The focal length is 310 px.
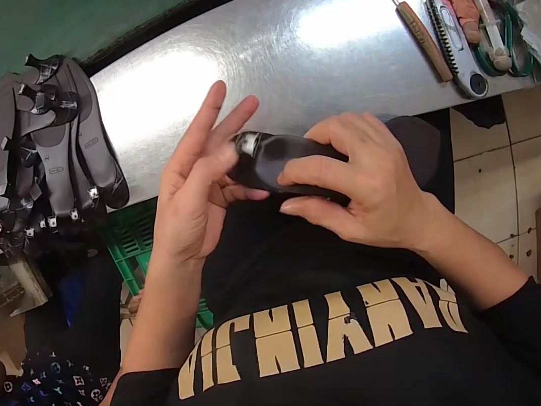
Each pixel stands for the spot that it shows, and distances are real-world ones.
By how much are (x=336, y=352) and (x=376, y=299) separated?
50 millimetres

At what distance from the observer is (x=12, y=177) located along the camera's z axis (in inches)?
14.40

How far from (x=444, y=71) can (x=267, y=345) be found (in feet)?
1.075

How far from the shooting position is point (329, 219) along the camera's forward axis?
24.2cm

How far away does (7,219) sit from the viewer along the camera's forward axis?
13.67 inches

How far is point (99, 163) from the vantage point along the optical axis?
0.376 meters

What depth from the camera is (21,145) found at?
35.9cm

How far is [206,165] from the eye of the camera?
22.2cm

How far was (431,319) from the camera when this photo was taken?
0.194 metres

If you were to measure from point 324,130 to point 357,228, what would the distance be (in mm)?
80

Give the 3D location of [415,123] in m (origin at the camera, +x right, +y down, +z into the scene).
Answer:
(0.161, -0.086, 0.305)

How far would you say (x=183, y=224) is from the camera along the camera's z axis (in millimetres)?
229

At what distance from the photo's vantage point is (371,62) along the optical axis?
0.309m

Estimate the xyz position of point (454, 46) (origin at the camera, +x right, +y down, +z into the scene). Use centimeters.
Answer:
(21.3, -17.3, 27.0)

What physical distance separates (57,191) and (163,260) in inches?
10.10

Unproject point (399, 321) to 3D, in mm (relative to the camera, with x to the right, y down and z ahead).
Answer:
(95, 84, 199)
